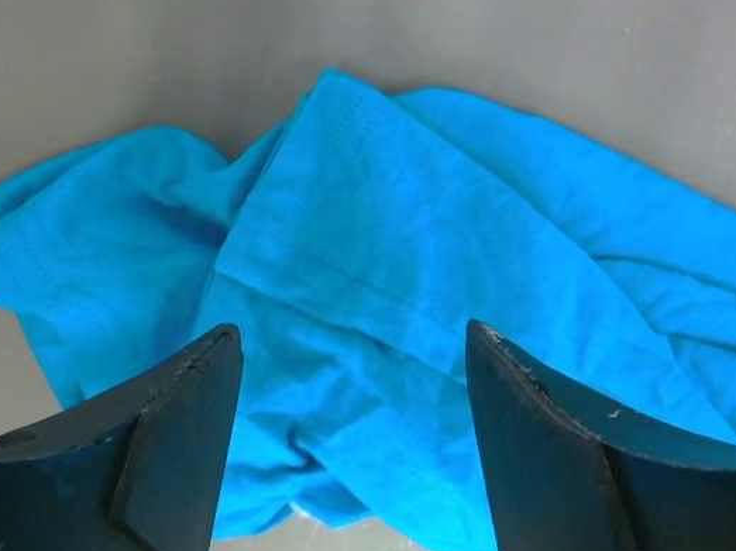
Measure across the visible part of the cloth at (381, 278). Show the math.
True span ≈ 14.5 cm
Edge pixels: (356, 519), (402, 94)
Span in pixels = sqrt((402 - 356)^2 + (519 - 94)^2) = 427 px
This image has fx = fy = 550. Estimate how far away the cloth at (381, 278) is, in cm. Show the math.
Depth = focal length * true span / span in pixels = 550 * 14.5 / 427 = 18.7 cm
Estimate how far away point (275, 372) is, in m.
0.173
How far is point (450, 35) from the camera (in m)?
0.179
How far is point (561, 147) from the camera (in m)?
0.179
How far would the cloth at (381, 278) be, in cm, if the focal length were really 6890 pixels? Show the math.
Depth = focal length * true span / span in pixels = 6890 * 14.5 / 427 = 234.0 cm
